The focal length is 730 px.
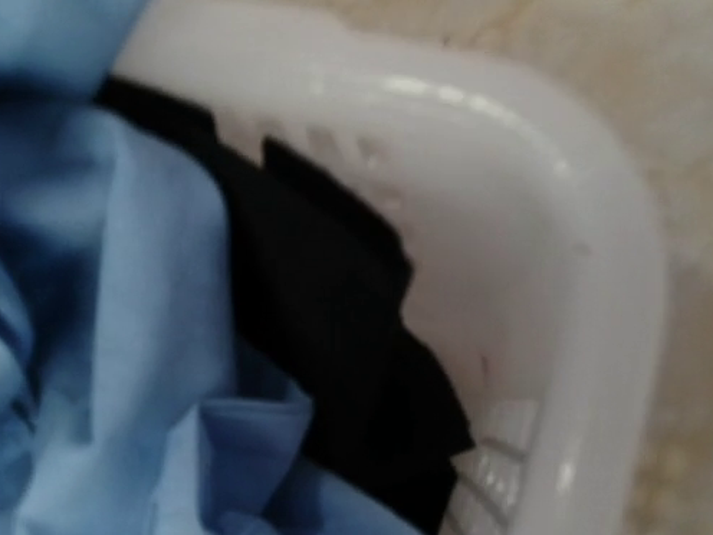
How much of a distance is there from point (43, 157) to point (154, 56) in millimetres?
28

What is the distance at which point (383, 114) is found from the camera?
11.9 cm

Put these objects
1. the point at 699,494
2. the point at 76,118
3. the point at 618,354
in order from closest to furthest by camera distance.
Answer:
the point at 618,354, the point at 76,118, the point at 699,494

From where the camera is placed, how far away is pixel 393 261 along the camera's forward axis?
12.1cm

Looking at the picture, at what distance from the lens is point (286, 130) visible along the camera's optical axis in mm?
130

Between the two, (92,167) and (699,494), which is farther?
(699,494)

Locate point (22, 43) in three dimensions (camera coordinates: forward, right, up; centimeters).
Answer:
(10.7, -5.3, 3.5)

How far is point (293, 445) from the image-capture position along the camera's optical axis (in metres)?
0.134

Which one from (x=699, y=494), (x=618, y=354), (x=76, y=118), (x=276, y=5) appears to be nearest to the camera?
(x=618, y=354)

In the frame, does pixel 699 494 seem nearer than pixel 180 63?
No

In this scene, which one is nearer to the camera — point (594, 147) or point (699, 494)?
point (594, 147)

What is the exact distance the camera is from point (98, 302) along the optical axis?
0.123 meters

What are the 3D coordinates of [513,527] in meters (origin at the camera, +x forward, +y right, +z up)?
(0.101, 0.023, -0.037)

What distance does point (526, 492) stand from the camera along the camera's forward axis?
3.97 inches

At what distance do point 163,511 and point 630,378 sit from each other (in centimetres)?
8.0

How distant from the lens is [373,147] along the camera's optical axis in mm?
124

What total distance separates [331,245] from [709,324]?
123 millimetres

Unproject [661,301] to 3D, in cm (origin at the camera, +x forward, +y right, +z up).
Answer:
(10.0, 4.4, -0.5)

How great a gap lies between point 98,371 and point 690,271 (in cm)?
15.7

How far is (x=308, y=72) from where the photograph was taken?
0.121 m

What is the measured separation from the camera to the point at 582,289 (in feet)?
0.337

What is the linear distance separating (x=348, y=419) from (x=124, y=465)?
42 mm

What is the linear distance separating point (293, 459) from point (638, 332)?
0.072 m
